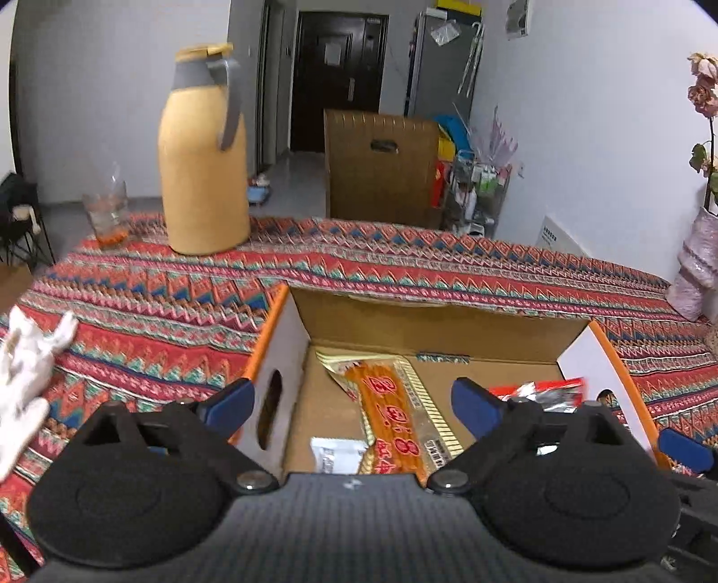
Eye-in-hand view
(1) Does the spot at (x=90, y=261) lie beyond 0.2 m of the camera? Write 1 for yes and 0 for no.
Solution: 1
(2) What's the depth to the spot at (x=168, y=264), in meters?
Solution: approximately 0.44 m
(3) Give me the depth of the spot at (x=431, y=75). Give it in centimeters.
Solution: approximately 231 cm
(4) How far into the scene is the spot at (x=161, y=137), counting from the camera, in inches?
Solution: approximately 15 in
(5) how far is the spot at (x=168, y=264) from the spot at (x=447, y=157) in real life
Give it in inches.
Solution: approximately 91 in
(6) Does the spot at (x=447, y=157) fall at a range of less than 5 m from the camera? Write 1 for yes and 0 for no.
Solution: 1
